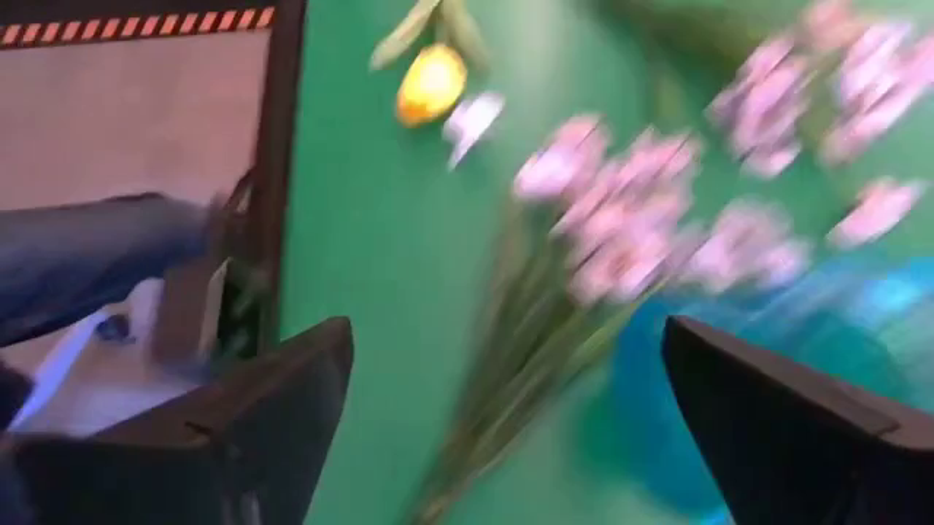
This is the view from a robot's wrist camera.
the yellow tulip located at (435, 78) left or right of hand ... left
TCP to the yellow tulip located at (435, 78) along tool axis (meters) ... 0.191
